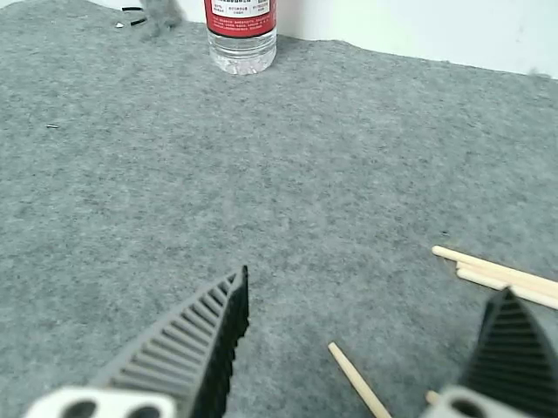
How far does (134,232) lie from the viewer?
24.0 cm

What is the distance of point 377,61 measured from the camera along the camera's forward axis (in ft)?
1.233

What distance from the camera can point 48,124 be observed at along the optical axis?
30.9cm

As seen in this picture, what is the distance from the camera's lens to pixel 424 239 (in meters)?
0.239

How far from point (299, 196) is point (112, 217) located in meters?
0.119

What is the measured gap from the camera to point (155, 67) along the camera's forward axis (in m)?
0.367

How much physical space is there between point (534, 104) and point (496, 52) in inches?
2.47

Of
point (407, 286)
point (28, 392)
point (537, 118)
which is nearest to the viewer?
point (28, 392)

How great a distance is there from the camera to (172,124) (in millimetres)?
311

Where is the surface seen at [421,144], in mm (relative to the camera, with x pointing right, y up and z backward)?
(109, 48, -297)

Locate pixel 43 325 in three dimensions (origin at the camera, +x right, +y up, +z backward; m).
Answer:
(-0.119, -0.059, -0.201)

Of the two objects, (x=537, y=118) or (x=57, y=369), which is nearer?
(x=57, y=369)

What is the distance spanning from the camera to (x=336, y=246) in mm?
235

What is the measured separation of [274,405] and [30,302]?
0.455 feet

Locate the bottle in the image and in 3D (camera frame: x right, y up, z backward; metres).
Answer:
(241,30), at (-0.030, 0.150, -0.330)

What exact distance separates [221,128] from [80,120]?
112 millimetres

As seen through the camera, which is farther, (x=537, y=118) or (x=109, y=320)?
(x=537, y=118)

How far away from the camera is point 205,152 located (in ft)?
0.947
